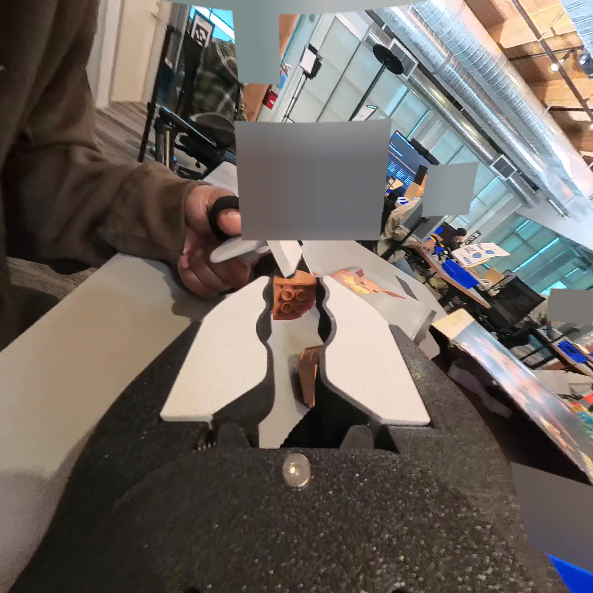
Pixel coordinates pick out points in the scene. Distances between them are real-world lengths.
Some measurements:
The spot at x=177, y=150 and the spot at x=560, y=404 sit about three hundred twelve centimetres from each other.
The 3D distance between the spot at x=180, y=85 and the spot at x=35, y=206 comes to three hundred thirty-three centimetres.
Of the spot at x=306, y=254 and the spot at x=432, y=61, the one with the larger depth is the spot at x=432, y=61.
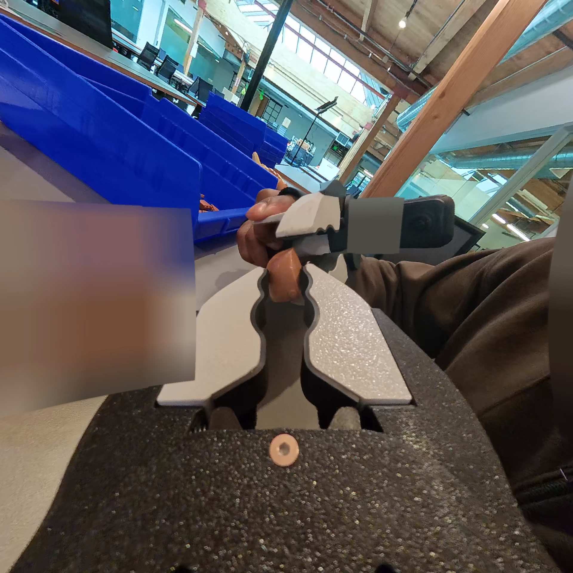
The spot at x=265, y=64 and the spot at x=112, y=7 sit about six hundred four centimetres from each other.
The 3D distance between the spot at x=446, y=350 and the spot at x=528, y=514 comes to sixteen centimetres.
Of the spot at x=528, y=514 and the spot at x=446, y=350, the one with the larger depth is the spot at x=446, y=350.
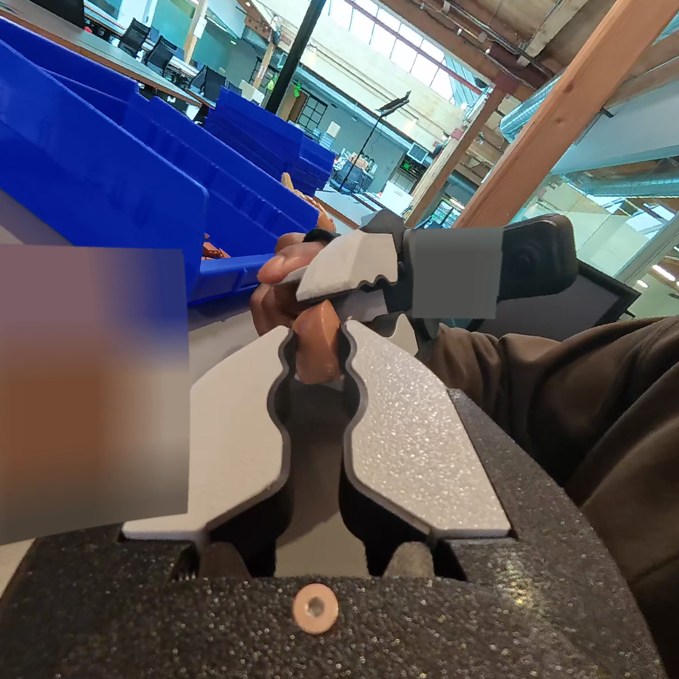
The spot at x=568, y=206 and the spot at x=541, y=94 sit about one hundred thirty-three centimetres from each other.
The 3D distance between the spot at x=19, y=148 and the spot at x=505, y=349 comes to forty-eight centimetres.
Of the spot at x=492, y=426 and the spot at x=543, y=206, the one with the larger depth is the spot at x=543, y=206.
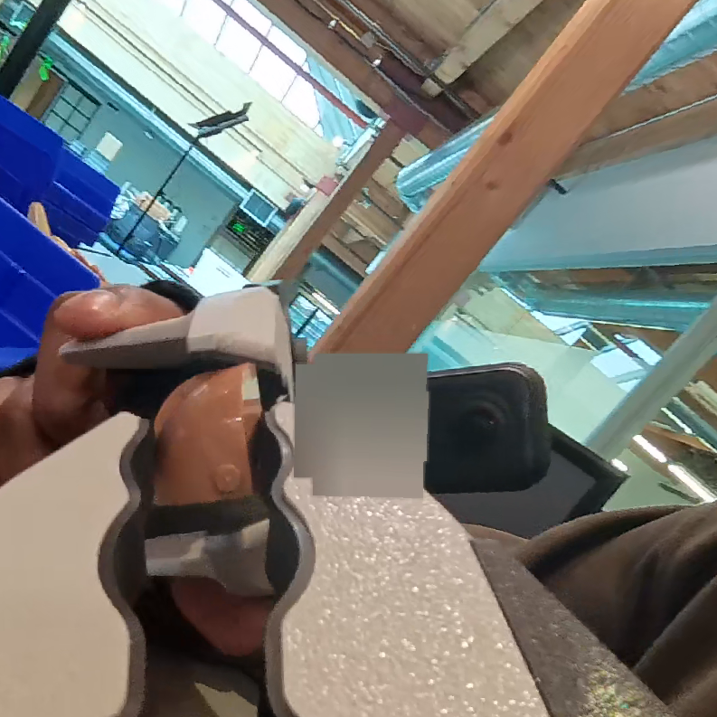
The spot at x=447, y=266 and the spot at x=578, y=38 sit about fifty-seven centimetres from each other.
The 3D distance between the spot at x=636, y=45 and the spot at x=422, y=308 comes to seventy-four centimetres.
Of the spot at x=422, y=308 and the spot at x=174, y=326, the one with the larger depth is the spot at x=422, y=308.
